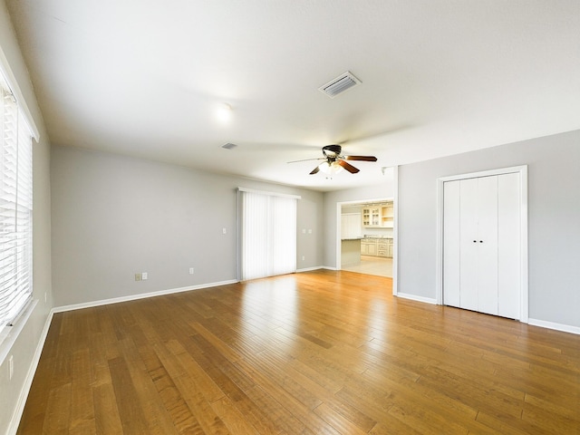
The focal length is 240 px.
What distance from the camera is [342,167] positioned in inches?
134

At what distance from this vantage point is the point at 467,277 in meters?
3.75

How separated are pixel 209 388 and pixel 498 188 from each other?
444 cm

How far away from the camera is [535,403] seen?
172 cm

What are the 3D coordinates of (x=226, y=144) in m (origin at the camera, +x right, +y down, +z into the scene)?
(-0.94, -1.07, 3.46)

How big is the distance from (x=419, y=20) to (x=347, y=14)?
0.43m

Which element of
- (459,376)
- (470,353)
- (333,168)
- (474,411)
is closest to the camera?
(474,411)

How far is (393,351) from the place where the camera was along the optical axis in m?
2.44

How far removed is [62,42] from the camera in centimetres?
158

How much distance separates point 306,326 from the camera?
3.05 meters

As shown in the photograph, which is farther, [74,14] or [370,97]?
[370,97]

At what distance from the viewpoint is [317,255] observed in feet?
24.7

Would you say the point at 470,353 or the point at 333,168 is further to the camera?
the point at 333,168

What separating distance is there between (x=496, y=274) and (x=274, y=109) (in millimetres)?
3927

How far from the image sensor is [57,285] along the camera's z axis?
349cm

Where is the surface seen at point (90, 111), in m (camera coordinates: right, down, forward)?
(-2.13, -1.13, 2.50)

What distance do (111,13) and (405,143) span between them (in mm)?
3359

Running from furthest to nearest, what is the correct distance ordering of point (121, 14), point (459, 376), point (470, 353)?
point (470, 353) → point (459, 376) → point (121, 14)

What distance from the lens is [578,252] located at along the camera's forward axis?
9.48ft

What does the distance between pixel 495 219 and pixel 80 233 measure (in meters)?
6.36

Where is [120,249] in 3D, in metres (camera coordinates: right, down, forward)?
(-2.88, 0.55, 4.01)

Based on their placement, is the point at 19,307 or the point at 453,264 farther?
the point at 453,264

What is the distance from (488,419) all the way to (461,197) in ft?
10.4
